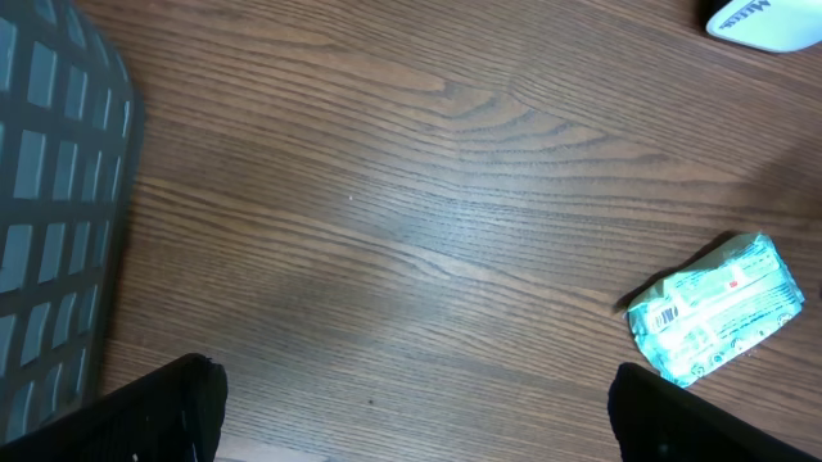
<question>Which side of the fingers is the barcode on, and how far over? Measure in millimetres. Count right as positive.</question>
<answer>+196</answer>
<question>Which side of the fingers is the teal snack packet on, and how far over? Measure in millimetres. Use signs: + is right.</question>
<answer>+231</answer>
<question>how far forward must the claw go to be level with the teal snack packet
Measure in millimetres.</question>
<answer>191</answer>
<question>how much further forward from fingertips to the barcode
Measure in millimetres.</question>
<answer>190</answer>
